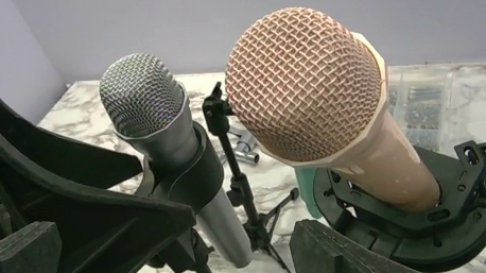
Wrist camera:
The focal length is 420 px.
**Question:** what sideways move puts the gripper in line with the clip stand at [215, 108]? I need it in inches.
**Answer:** right 1.2

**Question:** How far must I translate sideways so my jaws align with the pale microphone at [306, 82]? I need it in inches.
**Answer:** right 1.5

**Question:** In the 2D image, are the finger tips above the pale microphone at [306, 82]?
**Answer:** no

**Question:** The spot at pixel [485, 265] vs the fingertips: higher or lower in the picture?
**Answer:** lower

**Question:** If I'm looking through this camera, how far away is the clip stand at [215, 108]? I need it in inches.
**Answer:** 16.0

